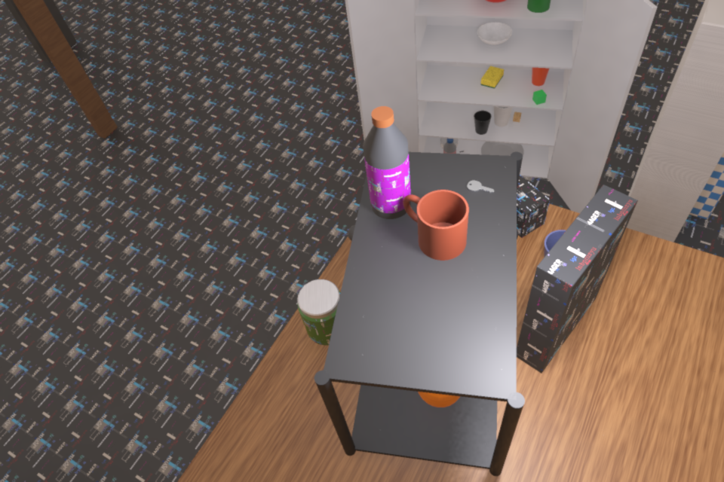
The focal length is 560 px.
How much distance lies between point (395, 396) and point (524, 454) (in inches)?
9.38

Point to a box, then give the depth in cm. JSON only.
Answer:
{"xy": [572, 276], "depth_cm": 80.0}

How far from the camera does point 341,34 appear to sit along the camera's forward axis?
3421 millimetres

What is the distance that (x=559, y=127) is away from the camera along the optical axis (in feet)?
7.522

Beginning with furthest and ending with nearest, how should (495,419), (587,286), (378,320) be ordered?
(495,419)
(587,286)
(378,320)

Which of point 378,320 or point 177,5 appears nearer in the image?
point 378,320

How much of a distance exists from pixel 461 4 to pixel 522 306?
4.493ft

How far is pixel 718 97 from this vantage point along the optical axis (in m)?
1.608

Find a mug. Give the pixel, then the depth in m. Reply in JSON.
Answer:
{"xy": [443, 215], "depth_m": 0.852}

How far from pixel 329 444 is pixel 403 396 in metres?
0.157

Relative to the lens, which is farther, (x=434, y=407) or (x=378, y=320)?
(x=434, y=407)

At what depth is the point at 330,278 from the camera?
47.31 inches

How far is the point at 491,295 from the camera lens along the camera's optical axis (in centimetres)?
78.2

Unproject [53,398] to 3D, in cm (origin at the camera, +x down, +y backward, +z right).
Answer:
(60.1, -212.8, -117.2)

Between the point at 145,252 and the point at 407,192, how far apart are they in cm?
196.9

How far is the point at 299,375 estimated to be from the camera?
42.21 inches

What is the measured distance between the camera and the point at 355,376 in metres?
0.731

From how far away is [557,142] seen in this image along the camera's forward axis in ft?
7.705

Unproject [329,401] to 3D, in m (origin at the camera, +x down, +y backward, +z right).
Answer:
(0.221, -0.773, -0.044)
